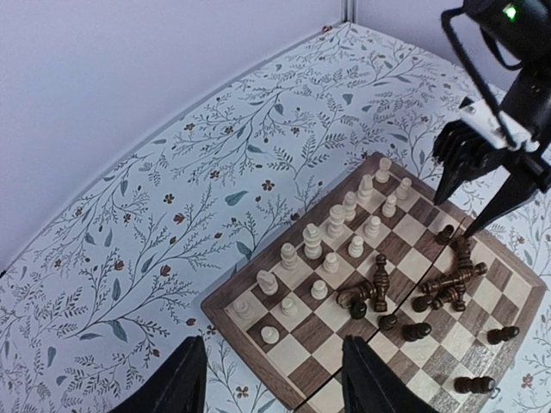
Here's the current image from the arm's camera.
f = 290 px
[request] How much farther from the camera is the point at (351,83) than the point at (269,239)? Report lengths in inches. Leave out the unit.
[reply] 5.5
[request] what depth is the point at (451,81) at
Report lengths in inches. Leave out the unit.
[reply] 18.5
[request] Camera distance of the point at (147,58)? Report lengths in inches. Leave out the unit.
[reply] 16.2
